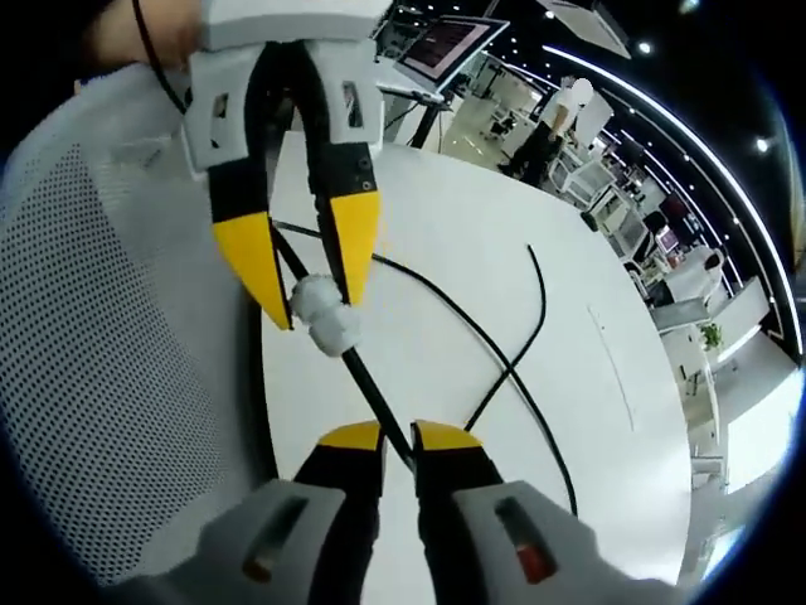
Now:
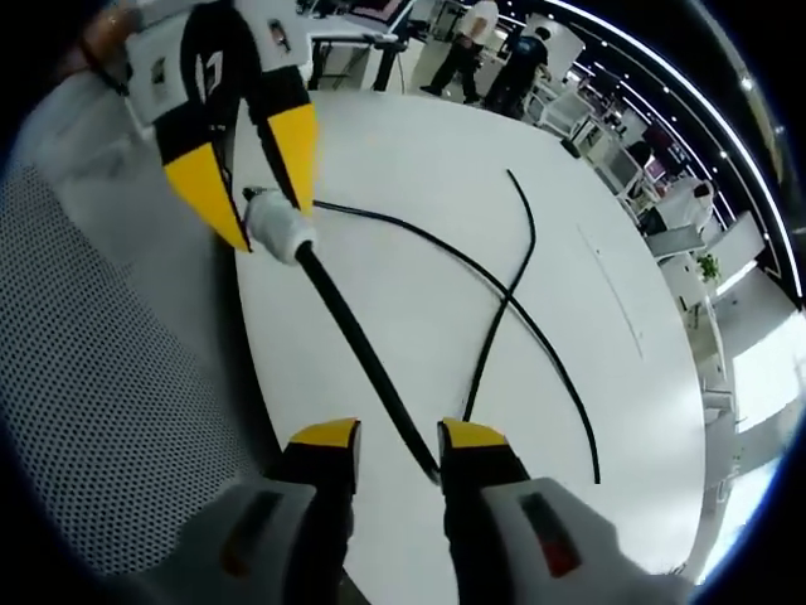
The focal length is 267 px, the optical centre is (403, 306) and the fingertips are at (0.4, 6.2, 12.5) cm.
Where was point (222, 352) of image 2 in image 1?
[231, 373]
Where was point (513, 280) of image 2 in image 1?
[517, 354]
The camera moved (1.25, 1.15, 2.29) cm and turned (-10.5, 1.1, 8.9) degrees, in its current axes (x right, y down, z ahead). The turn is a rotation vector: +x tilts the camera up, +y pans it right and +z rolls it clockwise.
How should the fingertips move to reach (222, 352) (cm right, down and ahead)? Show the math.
In image 1: (231, 373)
Lens distortion: too large to triangulate
Depth by eye ≈ 18.2 cm
Right of the camera ≈ -15.0 cm
Down from the camera ≈ 3.8 cm
From the fingertips = (right, down, depth) - fingertips = (-15.0, 3.8, 18.2) - (0.4, 6.2, 12.5) = (-15.4, -2.4, 5.7) cm
Between the fingers? no
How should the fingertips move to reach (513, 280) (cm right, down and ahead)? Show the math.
In image 1: (517, 354)
Lens distortion: small
Corrected for the turn = (517, 354) rotated by (10.5, -1.1, -8.9) degrees = (512, 287)
Shift in y = 287 - 280 = 7 px, too small to triangulate
Depth by eye ≈ 30.5 cm
Right of the camera ≈ 13.4 cm
Down from the camera ≈ -3.2 cm
From the fingertips = (right, down, depth) - fingertips = (13.4, -3.2, 30.5) - (0.4, 6.2, 12.5) = (13.0, -9.4, 18.0) cm
Between the fingers? no
